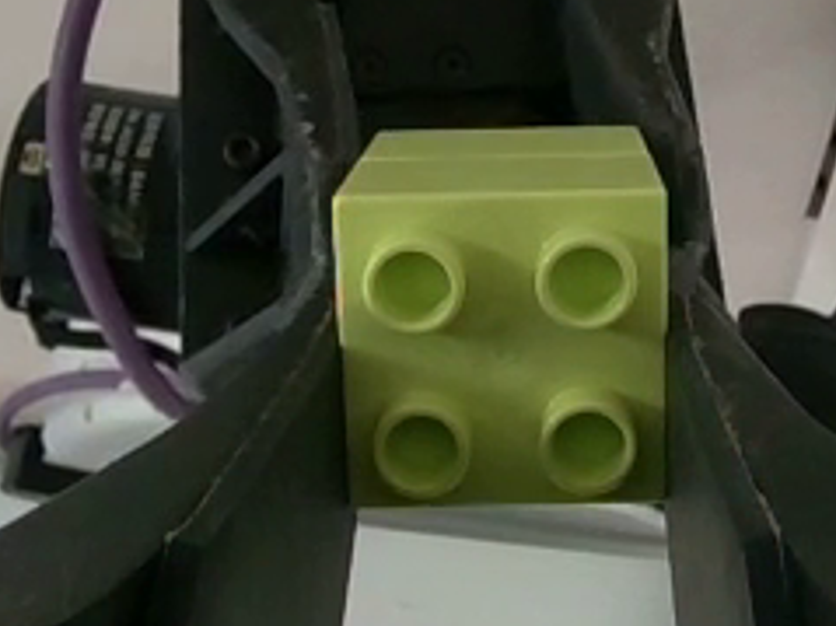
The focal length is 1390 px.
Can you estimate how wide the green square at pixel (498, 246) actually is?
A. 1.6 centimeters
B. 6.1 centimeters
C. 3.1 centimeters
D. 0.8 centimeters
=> C
